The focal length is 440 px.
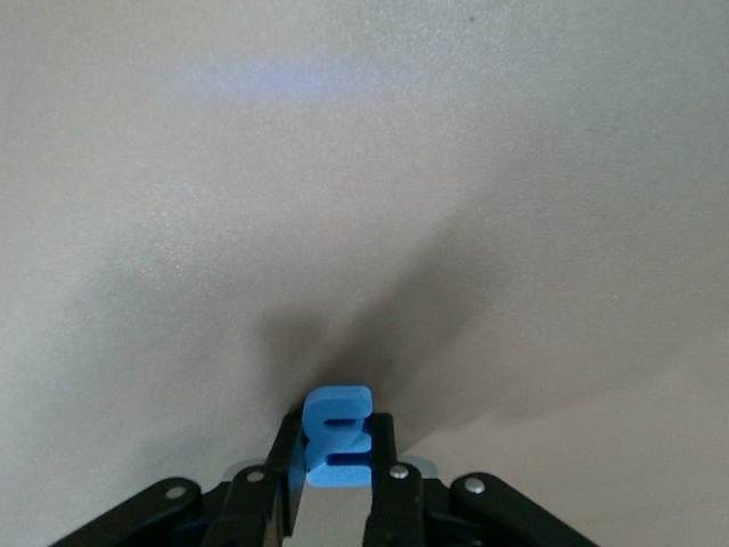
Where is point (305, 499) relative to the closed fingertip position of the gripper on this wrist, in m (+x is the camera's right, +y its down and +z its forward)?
(-0.013, 0.027, 0.006)

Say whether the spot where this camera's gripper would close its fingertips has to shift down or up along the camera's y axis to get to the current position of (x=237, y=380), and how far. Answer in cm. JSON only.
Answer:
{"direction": "up", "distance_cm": 2.3}

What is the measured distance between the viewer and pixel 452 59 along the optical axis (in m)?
0.12

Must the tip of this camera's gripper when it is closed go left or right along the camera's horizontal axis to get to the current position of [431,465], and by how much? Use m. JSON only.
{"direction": "right", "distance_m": 0.035}

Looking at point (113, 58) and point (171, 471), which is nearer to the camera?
point (113, 58)

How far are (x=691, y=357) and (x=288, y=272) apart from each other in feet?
0.46

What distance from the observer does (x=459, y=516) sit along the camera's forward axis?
10.5 cm

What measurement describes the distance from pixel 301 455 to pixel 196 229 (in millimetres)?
81

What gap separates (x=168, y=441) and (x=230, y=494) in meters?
0.07

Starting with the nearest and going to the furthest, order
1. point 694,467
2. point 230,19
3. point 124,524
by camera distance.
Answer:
point 124,524
point 230,19
point 694,467

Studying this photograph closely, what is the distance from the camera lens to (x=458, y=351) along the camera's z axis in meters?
0.15

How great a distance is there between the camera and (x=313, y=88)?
0.12 meters

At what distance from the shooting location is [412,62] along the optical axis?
12.3cm

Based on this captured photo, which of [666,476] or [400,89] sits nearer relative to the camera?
[400,89]

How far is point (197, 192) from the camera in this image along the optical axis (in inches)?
5.28

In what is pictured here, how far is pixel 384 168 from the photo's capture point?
13.2 cm

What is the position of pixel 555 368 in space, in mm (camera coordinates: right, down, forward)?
(65, 32, 152)

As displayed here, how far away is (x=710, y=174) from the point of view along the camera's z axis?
0.13 m

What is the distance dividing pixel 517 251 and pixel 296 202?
7.1 cm

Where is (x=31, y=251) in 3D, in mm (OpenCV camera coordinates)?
(-107, -8, 140)

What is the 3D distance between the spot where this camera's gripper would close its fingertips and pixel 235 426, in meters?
0.04

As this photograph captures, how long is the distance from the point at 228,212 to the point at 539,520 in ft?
0.38

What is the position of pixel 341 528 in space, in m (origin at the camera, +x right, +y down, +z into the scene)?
(-0.010, 0.100, 0.173)

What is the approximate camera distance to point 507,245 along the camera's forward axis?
0.14m

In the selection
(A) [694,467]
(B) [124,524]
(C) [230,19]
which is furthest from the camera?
(A) [694,467]

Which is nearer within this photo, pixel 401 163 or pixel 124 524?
pixel 124 524

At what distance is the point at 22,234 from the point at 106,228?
2.7 centimetres
